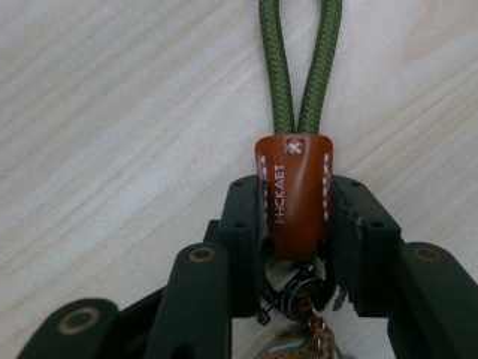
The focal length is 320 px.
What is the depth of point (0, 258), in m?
0.11
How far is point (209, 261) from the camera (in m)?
0.07
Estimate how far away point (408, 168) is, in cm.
11.2
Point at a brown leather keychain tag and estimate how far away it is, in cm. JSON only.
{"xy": [293, 156], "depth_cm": 8.6}
